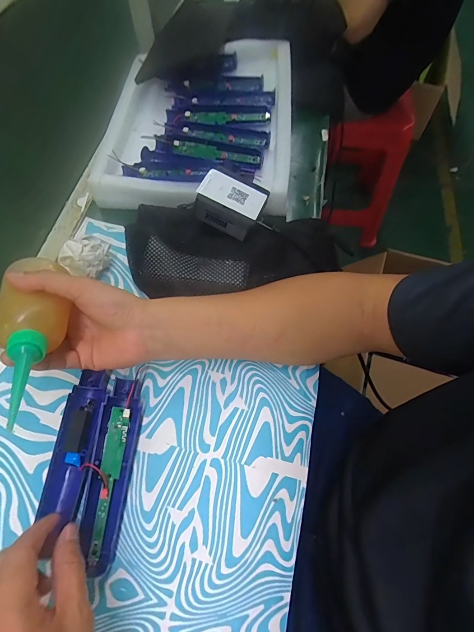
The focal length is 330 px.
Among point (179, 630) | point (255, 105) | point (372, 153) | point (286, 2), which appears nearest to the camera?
point (179, 630)

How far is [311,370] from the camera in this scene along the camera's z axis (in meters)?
0.39

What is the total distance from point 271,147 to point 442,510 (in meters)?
0.50

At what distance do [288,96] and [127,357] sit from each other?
49.1 cm

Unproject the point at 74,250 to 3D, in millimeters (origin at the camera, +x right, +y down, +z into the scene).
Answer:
(-204, -82, 415)

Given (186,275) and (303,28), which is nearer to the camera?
(186,275)

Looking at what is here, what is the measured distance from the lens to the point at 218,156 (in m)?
0.51

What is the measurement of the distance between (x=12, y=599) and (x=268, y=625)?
0.20 metres

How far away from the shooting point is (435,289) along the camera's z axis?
0.974 feet

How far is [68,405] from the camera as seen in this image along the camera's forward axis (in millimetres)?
357

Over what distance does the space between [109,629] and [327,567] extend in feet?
0.81

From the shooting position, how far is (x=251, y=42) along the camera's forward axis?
0.58m

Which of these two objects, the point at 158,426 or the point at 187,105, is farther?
the point at 187,105

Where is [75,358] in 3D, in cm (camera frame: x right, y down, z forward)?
(-16.6, 4.4, 34.0)

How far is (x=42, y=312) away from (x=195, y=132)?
1.255ft

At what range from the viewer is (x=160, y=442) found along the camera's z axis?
354mm

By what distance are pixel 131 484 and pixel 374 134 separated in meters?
1.19

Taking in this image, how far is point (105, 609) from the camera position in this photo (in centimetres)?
29.1

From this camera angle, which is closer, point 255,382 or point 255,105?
point 255,382

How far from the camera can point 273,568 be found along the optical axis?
303 millimetres

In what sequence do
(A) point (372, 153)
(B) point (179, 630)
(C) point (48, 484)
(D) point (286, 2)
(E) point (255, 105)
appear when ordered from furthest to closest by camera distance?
1. (A) point (372, 153)
2. (D) point (286, 2)
3. (E) point (255, 105)
4. (C) point (48, 484)
5. (B) point (179, 630)

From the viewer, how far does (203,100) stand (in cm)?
57.0

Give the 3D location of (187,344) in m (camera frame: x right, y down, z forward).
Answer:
(-0.050, 0.028, 0.334)
